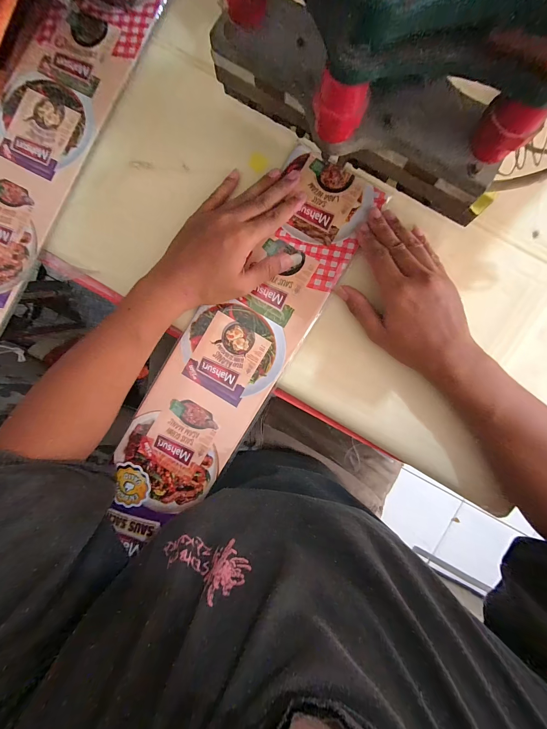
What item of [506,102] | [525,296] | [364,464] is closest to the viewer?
[506,102]

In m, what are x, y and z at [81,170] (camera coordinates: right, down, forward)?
(-0.231, -0.233, 0.339)

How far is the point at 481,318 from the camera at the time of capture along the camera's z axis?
0.322 metres

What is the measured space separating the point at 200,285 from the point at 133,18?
335 mm

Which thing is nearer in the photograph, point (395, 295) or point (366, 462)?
point (395, 295)

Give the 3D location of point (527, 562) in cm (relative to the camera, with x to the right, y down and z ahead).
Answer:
(25.9, 20.3, 28.9)

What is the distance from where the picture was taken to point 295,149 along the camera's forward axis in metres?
0.335

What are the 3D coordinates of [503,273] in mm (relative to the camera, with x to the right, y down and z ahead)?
(260, -103, 320)

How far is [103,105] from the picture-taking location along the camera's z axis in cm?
33.4

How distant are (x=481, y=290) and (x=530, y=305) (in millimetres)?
56

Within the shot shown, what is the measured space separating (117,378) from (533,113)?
1.332 feet

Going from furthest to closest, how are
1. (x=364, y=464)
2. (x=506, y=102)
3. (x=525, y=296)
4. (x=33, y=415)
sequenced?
(x=364, y=464) → (x=525, y=296) → (x=33, y=415) → (x=506, y=102)

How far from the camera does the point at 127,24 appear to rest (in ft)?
1.088

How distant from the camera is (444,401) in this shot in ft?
1.025

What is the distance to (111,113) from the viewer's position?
336mm

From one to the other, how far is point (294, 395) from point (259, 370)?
0.052 m

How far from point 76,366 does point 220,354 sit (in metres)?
0.148

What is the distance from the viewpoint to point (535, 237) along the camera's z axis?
0.320 m

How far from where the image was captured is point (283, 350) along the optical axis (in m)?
0.331

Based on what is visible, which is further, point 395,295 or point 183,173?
point 183,173

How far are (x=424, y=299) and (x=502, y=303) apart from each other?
0.405 feet

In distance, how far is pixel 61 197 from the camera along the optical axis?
0.338 m

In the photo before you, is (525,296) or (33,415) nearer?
(33,415)
